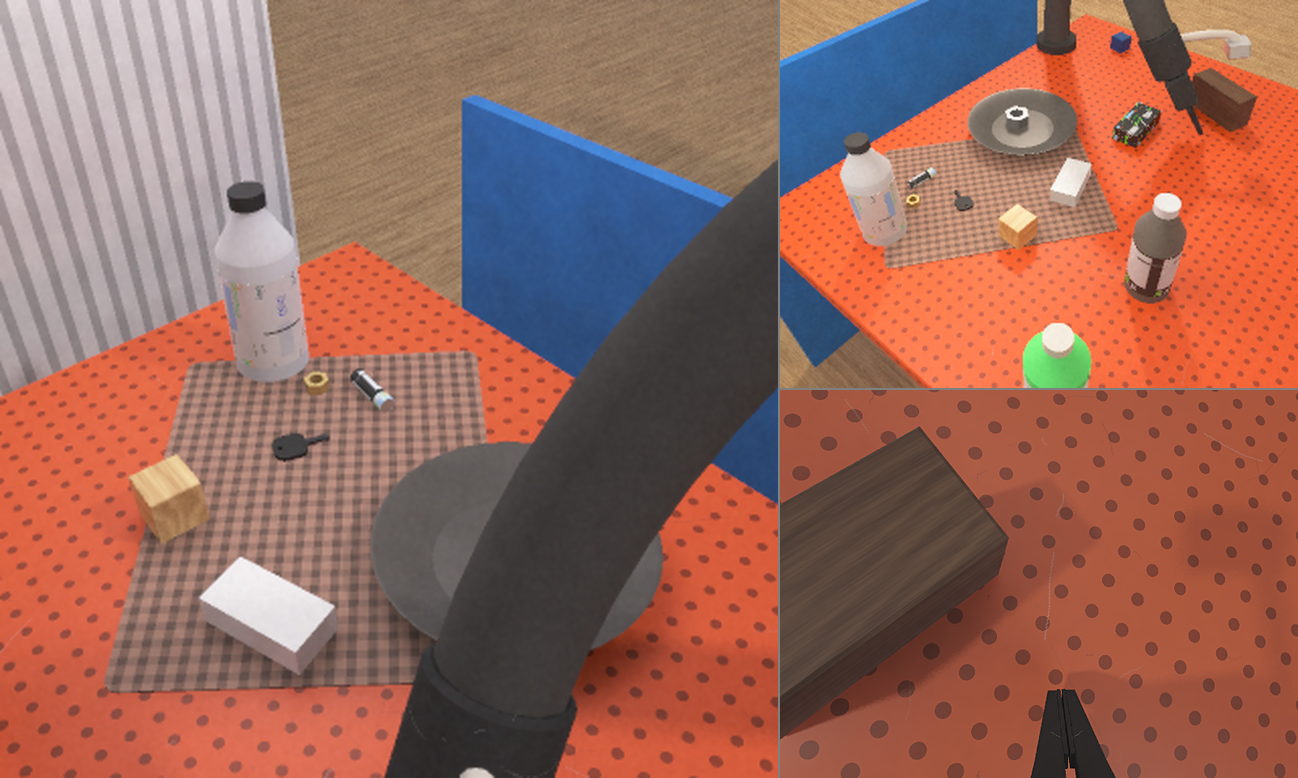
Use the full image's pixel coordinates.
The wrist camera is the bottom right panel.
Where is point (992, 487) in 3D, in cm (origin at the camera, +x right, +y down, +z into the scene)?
(-2.5, -5.2, 15.8)

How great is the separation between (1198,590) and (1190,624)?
0.02 metres

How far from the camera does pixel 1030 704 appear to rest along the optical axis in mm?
144

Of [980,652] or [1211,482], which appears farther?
[1211,482]

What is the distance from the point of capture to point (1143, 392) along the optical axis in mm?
186

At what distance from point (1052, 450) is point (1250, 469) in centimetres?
13.3

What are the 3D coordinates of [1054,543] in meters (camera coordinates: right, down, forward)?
(0.009, -0.022, 0.159)

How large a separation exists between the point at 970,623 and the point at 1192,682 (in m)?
0.12

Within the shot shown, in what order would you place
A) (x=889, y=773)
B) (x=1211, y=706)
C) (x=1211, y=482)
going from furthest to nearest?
(x=1211, y=482), (x=1211, y=706), (x=889, y=773)

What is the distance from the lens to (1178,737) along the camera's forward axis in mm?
156

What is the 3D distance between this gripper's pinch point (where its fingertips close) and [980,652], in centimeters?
4.3

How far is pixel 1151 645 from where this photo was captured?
16.1cm

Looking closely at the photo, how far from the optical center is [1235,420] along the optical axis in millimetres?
196

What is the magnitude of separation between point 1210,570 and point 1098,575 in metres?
0.07

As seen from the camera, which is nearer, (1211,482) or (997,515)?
(997,515)

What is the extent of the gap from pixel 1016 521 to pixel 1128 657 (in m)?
0.09

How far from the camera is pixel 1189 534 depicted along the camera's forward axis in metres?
0.18

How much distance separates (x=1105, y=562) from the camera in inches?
6.42

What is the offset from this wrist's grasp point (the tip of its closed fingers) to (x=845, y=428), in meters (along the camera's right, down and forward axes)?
(-0.107, -0.128, 0.014)

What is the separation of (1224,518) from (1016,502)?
0.423ft

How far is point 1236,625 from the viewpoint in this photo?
0.566 feet

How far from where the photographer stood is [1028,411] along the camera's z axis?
16.9cm

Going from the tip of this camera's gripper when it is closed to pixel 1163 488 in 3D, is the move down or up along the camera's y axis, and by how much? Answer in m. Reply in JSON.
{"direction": "up", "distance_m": 0.108}

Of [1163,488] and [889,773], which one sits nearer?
[889,773]

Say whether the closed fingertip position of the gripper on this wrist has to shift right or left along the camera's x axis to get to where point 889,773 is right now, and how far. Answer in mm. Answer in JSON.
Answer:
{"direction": "left", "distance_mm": 75}

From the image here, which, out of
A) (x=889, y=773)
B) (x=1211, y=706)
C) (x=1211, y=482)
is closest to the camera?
(x=889, y=773)

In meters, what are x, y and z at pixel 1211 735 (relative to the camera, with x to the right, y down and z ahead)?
(0.093, 0.082, 0.159)
